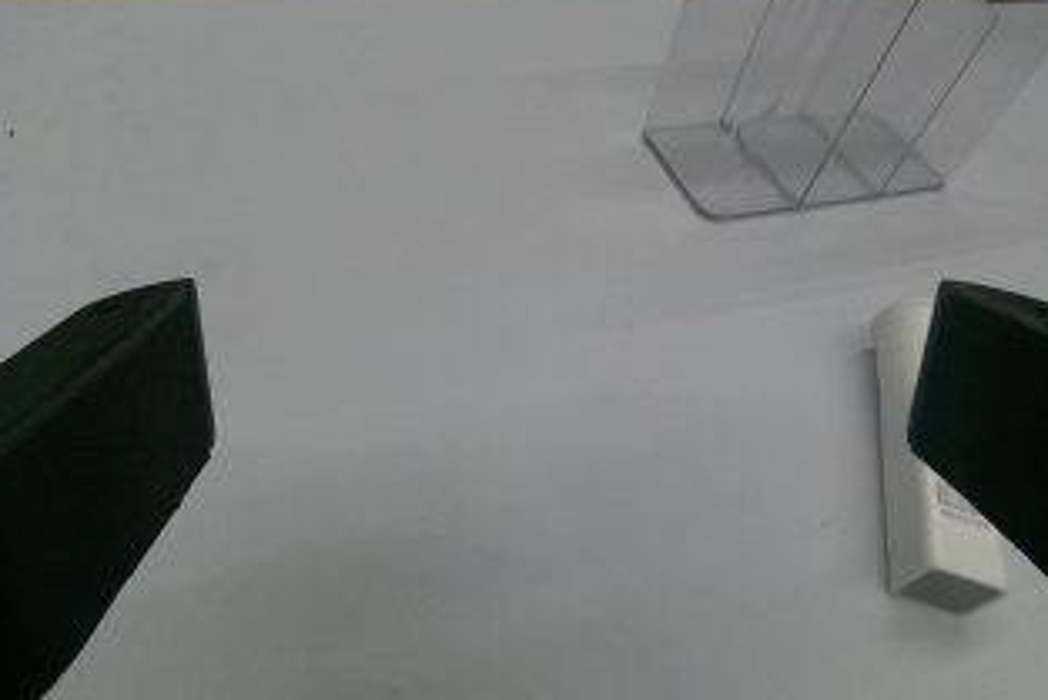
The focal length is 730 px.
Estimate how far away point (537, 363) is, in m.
0.218
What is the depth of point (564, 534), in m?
0.182
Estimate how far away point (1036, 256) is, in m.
0.288
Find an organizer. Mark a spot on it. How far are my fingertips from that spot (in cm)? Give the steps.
Where the fingertips would meet: at (577, 311), depth ≈ 11.2 cm
Organizer: at (868, 25), depth ≈ 24.2 cm
Ahead = object depth − fingertip depth = 24.2 − 11.2 = 13.0 cm
Right of the fingertips ≈ 11.0 cm
Down from the fingertips ≈ -9.4 cm
Total distance = √(ahead² + right² + down²) = √(13.0² + 11.0² + (-9.4)²) = 19.5 cm
